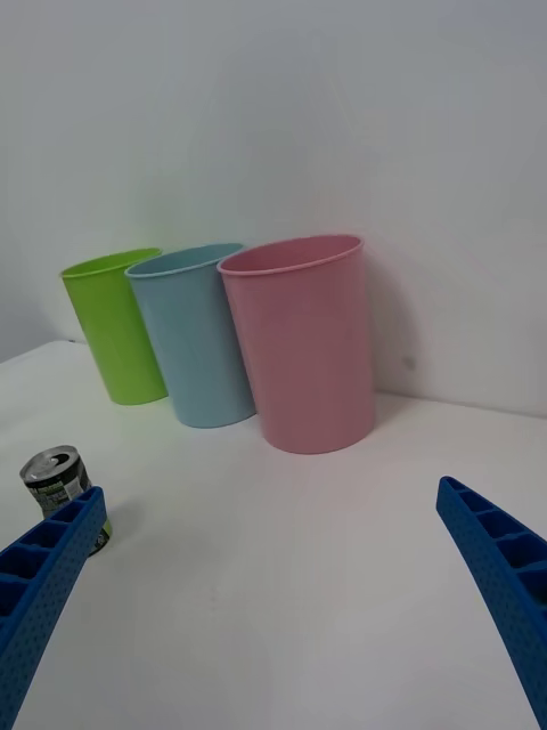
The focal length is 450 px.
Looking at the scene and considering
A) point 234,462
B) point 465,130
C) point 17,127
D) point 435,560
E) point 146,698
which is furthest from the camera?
point 17,127

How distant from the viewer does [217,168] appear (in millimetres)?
626

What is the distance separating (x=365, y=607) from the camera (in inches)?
13.28

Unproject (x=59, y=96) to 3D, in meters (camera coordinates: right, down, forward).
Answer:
(-0.353, -0.461, 0.749)

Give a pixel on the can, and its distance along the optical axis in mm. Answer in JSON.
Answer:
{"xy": [59, 485], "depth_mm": 403}

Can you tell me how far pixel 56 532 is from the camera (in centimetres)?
12.2

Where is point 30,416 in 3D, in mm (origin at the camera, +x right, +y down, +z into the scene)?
(-410, 83, 766)

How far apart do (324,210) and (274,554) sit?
0.403 meters

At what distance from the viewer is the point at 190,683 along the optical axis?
0.309 m

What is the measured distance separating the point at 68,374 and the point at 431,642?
0.827 metres

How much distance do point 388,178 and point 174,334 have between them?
308 mm

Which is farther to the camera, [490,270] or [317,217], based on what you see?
[317,217]

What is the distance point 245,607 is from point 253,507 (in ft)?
0.382

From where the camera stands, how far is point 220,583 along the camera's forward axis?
38.2cm

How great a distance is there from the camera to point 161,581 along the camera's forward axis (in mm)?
396

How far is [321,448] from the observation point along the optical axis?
515mm

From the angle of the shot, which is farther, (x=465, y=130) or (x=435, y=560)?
(x=465, y=130)

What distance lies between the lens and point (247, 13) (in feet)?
1.652
